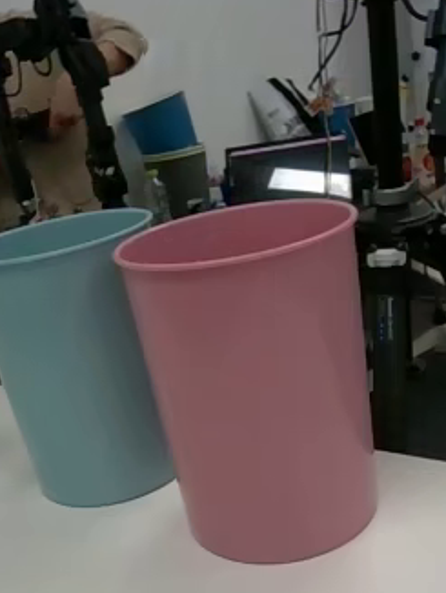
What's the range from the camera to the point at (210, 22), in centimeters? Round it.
247 cm
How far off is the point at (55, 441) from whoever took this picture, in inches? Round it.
23 in
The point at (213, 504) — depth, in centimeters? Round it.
48 cm
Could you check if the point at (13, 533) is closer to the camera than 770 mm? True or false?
true
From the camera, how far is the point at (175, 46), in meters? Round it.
2.36 m
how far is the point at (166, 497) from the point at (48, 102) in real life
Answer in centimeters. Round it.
123 cm
